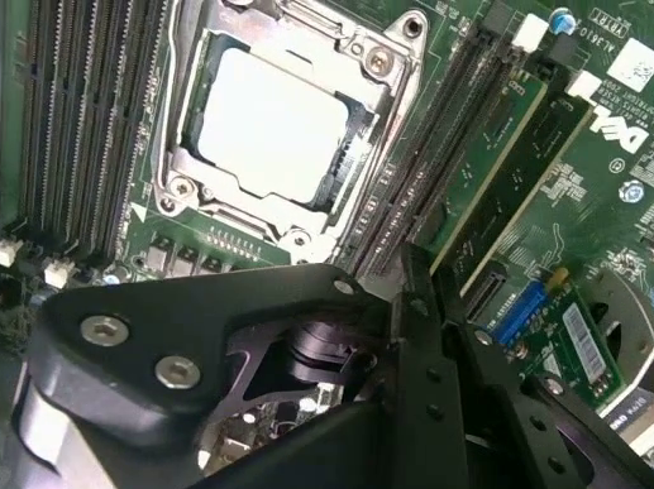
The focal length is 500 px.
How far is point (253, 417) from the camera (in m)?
0.241
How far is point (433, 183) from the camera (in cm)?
17.8
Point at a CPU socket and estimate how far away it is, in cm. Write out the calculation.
Location: (297, 95)
Endpoints: (185, 79), (390, 148)
Size in pixels = √((390 − 185)² + (148 − 79)²) = 216 px
Physical size ≈ 7.0 cm
Distance = focal length × physical size ÷ size in pixels = 500 × 7.0 ÷ 216 = 16.2 cm
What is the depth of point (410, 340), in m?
0.110
